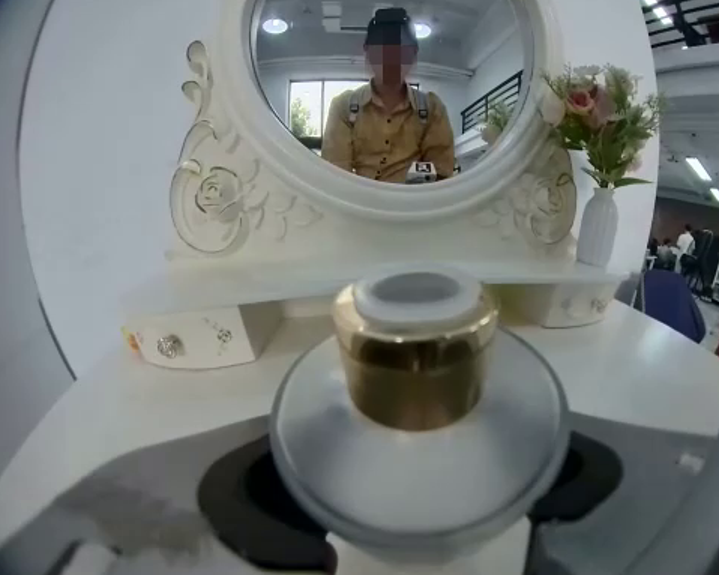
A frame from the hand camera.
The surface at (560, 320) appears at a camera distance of 0.24 meters.
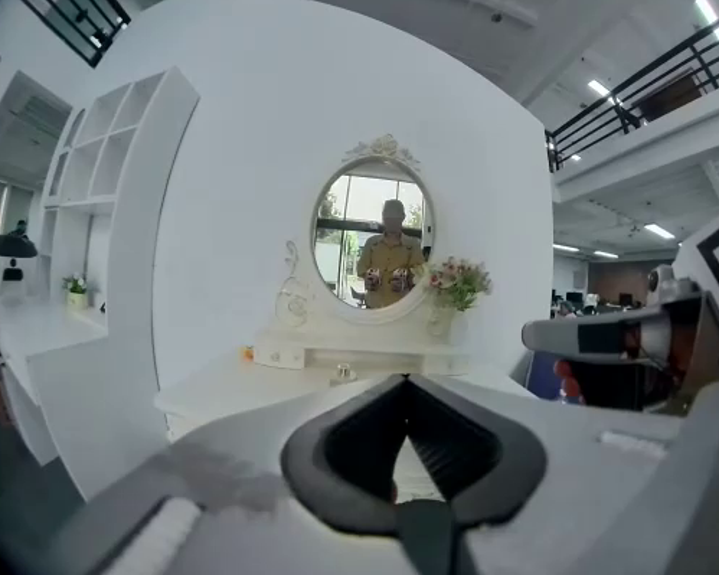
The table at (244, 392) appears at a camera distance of 0.53 meters.
